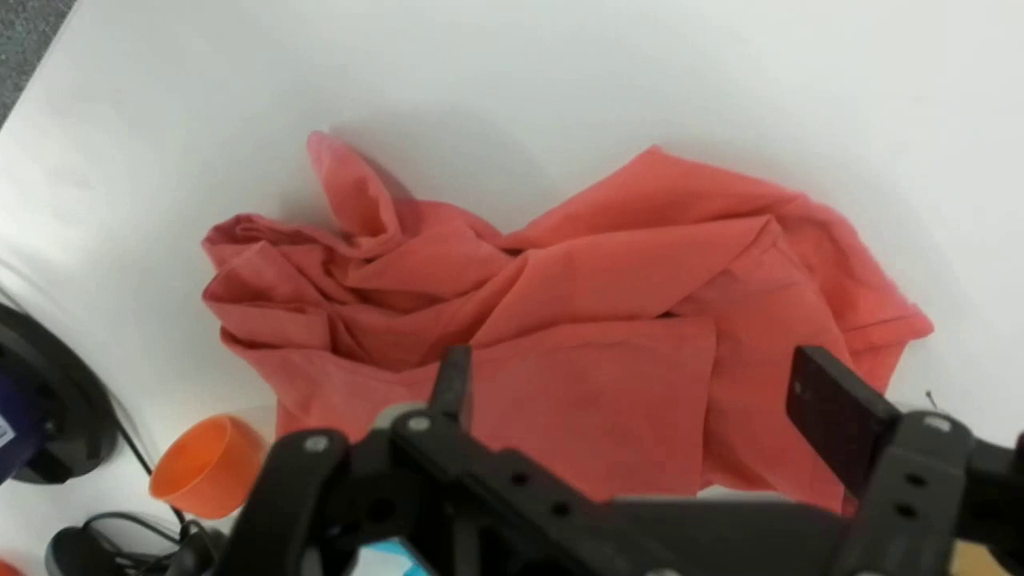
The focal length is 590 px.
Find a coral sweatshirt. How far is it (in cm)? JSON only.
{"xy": [609, 276], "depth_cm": 26.2}
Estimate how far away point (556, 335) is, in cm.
27.8
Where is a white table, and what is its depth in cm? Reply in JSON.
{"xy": [512, 73], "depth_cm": 24.5}
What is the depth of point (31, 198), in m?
0.321
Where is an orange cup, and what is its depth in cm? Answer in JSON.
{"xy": [206, 465], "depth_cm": 37.3}
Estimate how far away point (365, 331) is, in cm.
28.4
